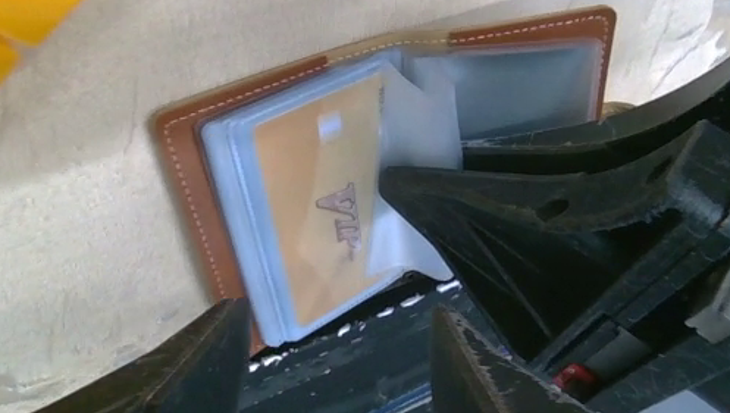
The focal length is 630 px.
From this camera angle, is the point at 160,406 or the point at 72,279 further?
the point at 72,279

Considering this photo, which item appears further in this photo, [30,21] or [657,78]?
[657,78]

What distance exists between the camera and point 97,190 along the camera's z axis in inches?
7.21

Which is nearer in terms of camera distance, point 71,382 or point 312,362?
point 71,382

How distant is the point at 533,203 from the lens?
6.54 inches

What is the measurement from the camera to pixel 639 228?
0.463 feet

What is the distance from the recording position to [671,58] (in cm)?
29.9

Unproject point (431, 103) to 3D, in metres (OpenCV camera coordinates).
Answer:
(0.022, -0.035, 0.212)

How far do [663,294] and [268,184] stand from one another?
11.7 cm

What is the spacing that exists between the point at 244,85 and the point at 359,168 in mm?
49

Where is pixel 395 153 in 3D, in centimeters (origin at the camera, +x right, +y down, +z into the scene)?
(1.1, -1.8, 21.8)

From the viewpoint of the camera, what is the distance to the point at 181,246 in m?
0.207

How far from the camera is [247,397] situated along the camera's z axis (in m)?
0.253

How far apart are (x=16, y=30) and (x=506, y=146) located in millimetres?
135

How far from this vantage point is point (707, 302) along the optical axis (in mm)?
118

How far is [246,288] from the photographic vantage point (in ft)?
0.722

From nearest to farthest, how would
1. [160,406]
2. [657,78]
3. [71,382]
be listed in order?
1. [160,406]
2. [71,382]
3. [657,78]

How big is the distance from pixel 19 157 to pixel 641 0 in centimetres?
24.3

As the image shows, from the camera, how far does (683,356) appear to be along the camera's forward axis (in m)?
0.136

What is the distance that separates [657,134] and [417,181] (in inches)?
2.92

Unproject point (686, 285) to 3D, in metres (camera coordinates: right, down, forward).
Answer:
(0.070, 0.017, 0.136)

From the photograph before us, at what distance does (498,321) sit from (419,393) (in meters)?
0.122

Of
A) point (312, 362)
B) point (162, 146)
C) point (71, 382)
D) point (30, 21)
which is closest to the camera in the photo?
point (30, 21)
